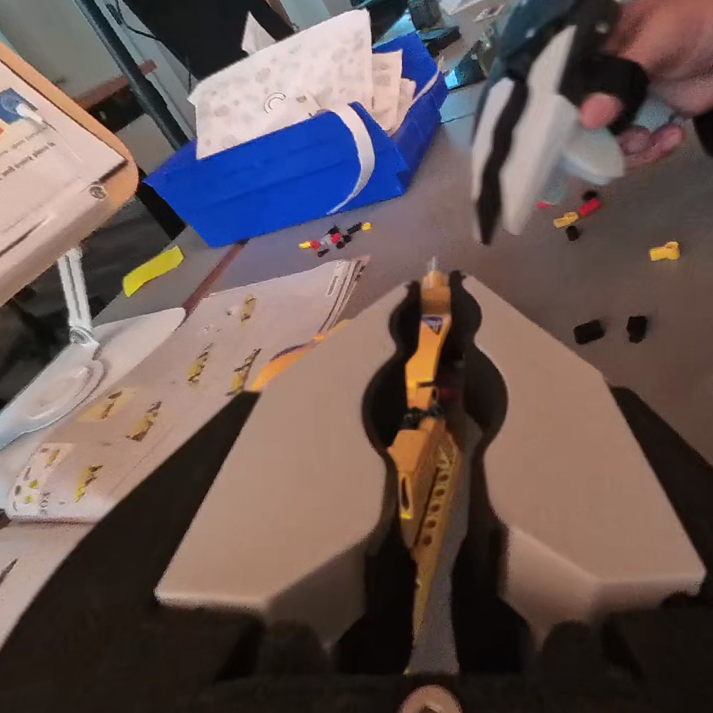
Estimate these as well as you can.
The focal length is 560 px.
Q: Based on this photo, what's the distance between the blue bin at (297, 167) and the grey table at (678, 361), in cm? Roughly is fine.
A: Roughly 43 centimetres in a straight line.
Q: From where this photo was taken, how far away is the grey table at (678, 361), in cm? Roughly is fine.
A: Roughly 25 centimetres.
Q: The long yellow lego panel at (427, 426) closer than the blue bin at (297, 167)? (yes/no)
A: yes
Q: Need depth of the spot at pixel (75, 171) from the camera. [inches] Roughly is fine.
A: About 20 inches from the camera.
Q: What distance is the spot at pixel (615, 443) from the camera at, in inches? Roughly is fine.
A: I'd say 3 inches.
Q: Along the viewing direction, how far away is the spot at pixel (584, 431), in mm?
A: Around 83 millimetres.
